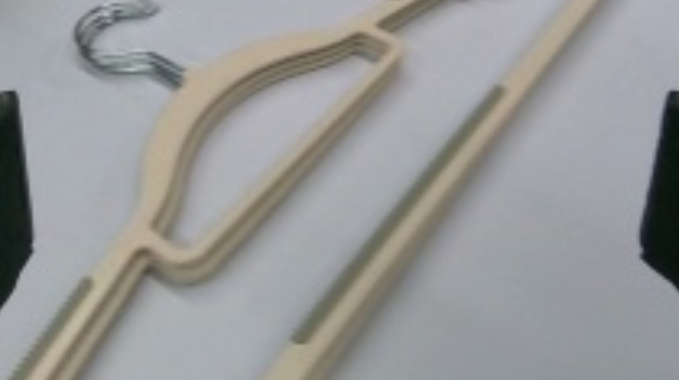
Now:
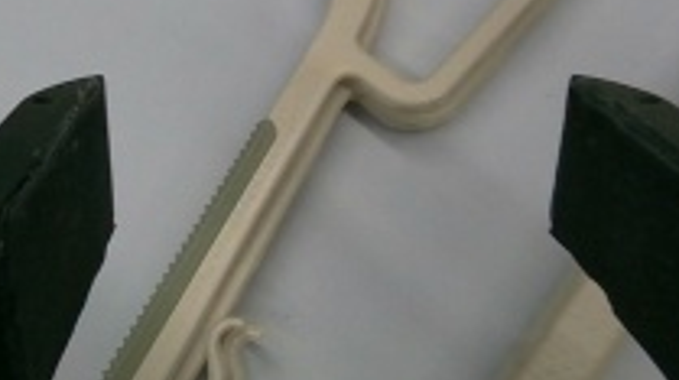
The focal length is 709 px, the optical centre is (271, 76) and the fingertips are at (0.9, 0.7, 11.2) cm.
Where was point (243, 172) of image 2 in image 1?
[69, 309]
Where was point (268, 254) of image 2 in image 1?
[85, 367]
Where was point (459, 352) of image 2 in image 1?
out of view
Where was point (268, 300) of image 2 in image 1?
out of view
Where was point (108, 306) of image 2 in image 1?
out of view
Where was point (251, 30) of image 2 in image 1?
[87, 224]
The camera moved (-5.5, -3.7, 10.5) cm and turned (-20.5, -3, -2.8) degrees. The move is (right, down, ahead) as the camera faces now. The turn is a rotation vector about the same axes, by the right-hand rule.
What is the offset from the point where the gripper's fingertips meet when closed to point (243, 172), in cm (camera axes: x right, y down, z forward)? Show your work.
Same point in image 1: (69, 309)
Lens distortion: small
Without the rotation = (69, 309) rotated by (20.5, 3, 2.8) degrees = (113, 38)
Shift in y = 38 - 172 = -134 px
Pixels from centre = 38 - 76 = -38 px
Depth = (focal length · move down - pixels from centre · move ahead) / shift = (709 · (-3.7) - (-38) · 10.5) / (-134) = (-2623.3 - (-399)) / (-134) = -2224.3 / (-134) = 16.6 cm
Right of the camera = (x - centre x) · depth / focal length = (243 - 271) · 16.6 / 709 = -0.7 cm
Down from the camera = (y - centre y) · depth / focal length = (172 - 76) · 16.6 / 709 = 2.2 cm
From the fingertips = (right, down, depth) - fingertips = (-0.7, 2.2, 16.6) - (0.9, 0.7, 11.2) = (-1.6, 1.5, 5.4) cm
Is that point where the fingertips would close? no
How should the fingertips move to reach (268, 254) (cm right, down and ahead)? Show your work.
Same point in image 1: (85, 367)
Lens distortion: small
Without the rotation = (85, 367) rotated by (20.5, 3, 2.8) degrees = (130, 89)
Shift in y = 89 - 254 = -165 px
Pixels from centre = 89 - 76 = 13 px
Depth = (focal length · move down - pixels from centre · move ahead) / shift = (709 · (-3.7) - 13 · 10.5) / (-165) = (-2623.3 - 136.5) / (-165) = -2759.8 / (-165) = 16.7 cm
Right of the camera = (x - centre x) · depth / focal length = (268 - 271) · 16.7 / 709 = -0.1 cm
Down from the camera = (y - centre y) · depth / focal length = (254 - 76) · 16.7 / 709 = 4.2 cm
From the fingertips = (right, down, depth) - fingertips = (-0.1, 4.2, 16.7) - (0.9, 0.7, 11.2) = (-1.0, 3.5, 5.5) cm
Is that point where the fingertips would close? no
